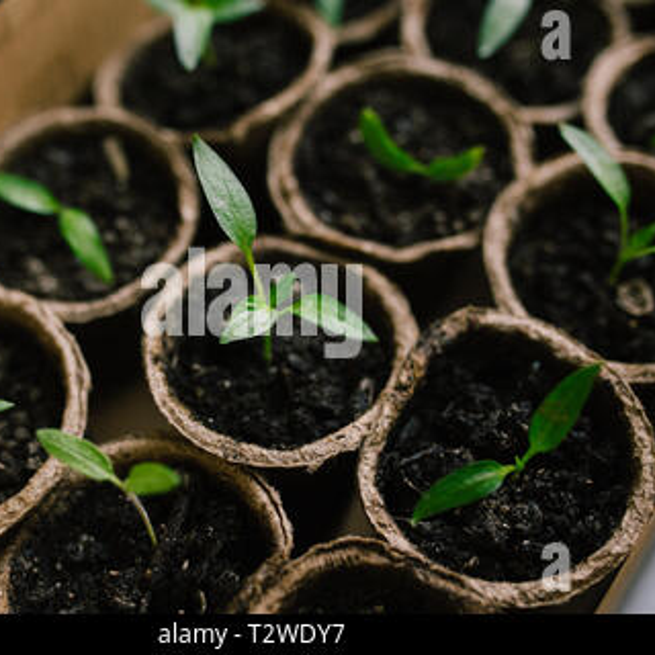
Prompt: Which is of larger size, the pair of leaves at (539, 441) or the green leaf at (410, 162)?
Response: the pair of leaves

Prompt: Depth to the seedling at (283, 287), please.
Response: about 35.9 centimetres

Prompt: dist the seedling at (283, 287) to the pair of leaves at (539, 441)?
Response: about 7.8 centimetres

